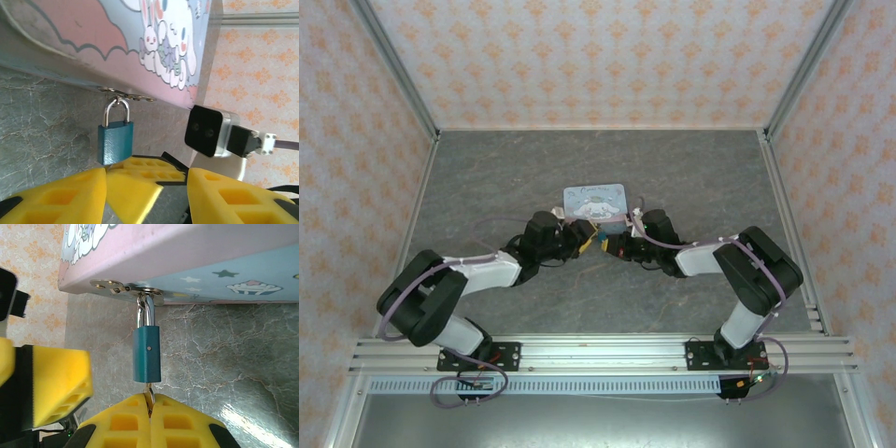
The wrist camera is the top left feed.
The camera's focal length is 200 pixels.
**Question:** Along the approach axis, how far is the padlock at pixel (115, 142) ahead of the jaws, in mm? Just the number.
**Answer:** 35

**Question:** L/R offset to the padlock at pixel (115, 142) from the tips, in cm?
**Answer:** left 2.0

